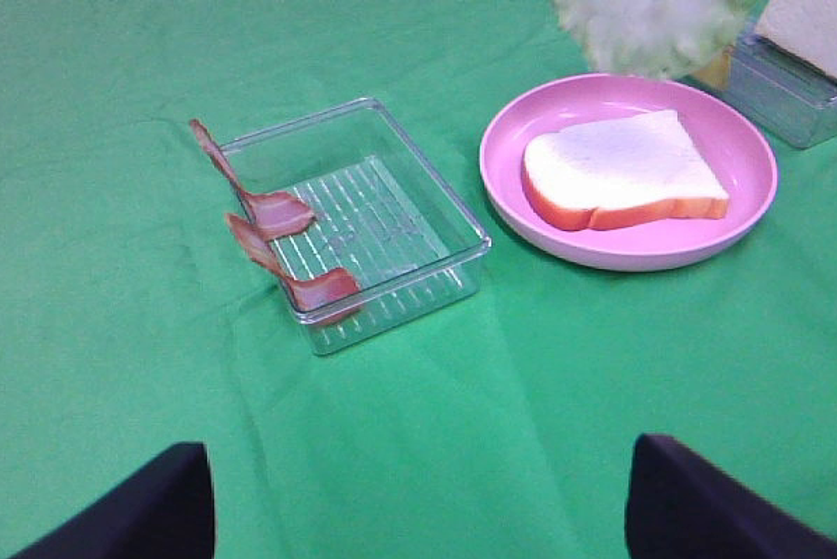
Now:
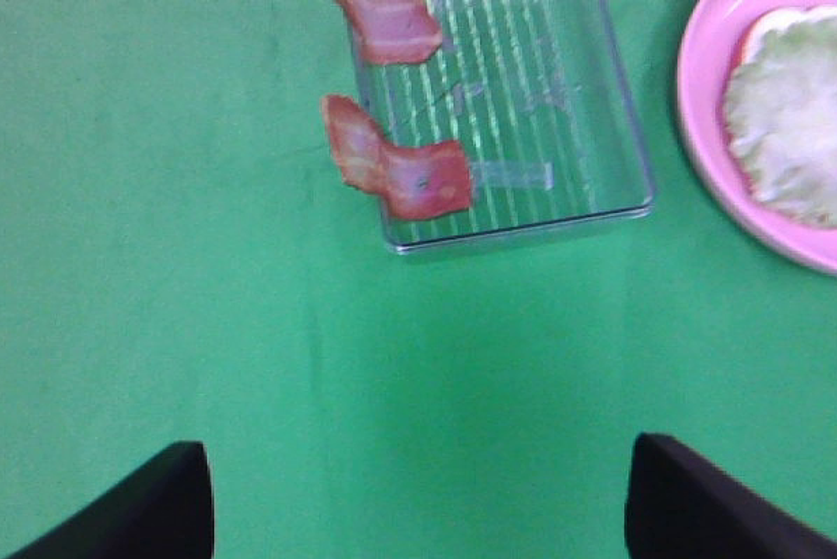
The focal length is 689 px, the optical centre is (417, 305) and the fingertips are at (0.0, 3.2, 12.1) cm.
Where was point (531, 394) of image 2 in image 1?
[452, 428]
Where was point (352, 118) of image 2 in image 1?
[250, 230]
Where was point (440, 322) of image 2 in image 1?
[359, 393]
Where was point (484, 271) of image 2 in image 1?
[386, 346]
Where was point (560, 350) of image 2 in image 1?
[466, 385]
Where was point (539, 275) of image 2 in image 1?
[432, 337]
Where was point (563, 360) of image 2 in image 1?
[471, 392]
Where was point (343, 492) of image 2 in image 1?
out of view
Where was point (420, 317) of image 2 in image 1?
[342, 393]
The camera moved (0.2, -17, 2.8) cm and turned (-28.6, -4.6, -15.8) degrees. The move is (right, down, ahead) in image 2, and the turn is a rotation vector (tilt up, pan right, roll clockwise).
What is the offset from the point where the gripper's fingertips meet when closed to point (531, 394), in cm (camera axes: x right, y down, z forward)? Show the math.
Same point in image 1: (452, 428)
Lens distortion: small
Corrected for the turn = (452, 428) rotated by (28.6, 4.6, 15.8) degrees = (523, 92)
Parallax in y = 92 − 394 = -302 px
Pixels from centre = 92 − 305 = -213 px
Depth = (focal length × move down − pixels from centre × move ahead) / parallax = (689 × (-17) − (-213) × 2.8) / (-302) = (-11713 − (-596.4)) / (-302) = -11116.6 / (-302) = 36.8 cm
Right of the camera = (x − centre x) × depth / focal length = (531 − 417) × 36.8 / 689 = 6.1 cm
Down from the camera = (y − centre y) × depth / focal length = (394 − 305) × 36.8 / 689 = 4.8 cm
From the fingertips = (right, down, depth) − fingertips = (6.1, 4.8, 36.8) − (0.0, 3.2, 12.1) = (6.1, 1.6, 24.7) cm
Would closing now pinch that exact spot? no
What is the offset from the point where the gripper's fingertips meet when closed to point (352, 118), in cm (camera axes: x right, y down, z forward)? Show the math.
Same point in image 1: (250, 230)
Lens distortion: small
Corrected for the turn = (250, 230) rotated by (28.6, 4.6, 15.8) degrees = (364, -213)
Parallax in y = -213 − 118 = -331 px
Pixels from centre = -213 − 305 = -518 px
Depth = (focal length × move down − pixels from centre × move ahead) / parallax = (689 × (-17) − (-518) × 2.8) / (-331) = (-11713 − (-1450.4)) / (-331) = -10262.6 / (-331) = 31.0 cm
Right of the camera = (x − centre x) × depth / focal length = (352 − 417) × 31.0 / 689 = -2.9 cm
Down from the camera = (y − centre y) × depth / focal length = (118 − 305) × 31.0 / 689 = -8.4 cm
From the fingertips = (right, down, depth) − fingertips = (-2.9, -8.4, 31.0) − (0.0, 3.2, 12.1) = (-2.9, -11.6, 18.9) cm
Would closing now pinch that exact spot? no
